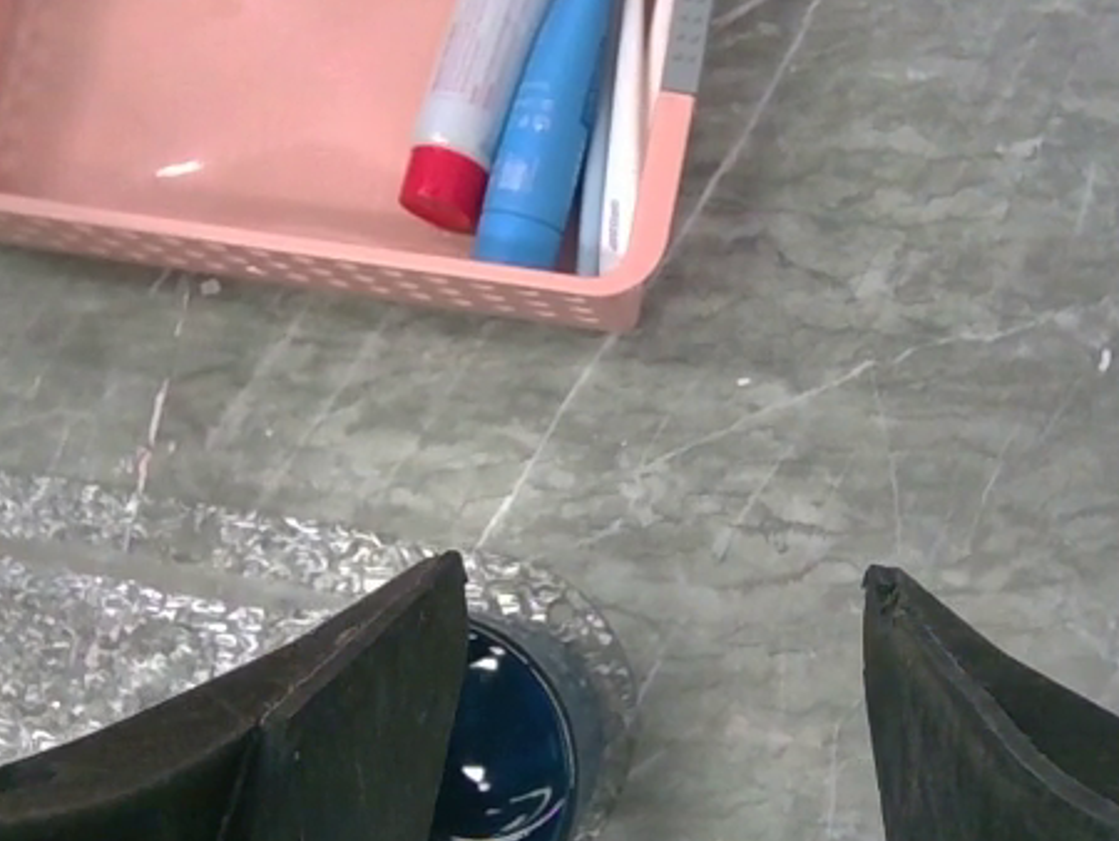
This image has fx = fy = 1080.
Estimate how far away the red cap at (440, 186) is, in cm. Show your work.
Real size: about 2.8 cm
Endpoints: (403, 174), (481, 200)
Size in pixels = sqrt((481 - 403)^2 + (200 - 174)^2) = 82 px
Depth = focal length * real size / size in pixels = 1080 * 2.8 / 82 = 36.9 cm
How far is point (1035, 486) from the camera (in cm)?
38.0
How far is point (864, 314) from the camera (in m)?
0.392
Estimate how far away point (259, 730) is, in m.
0.085
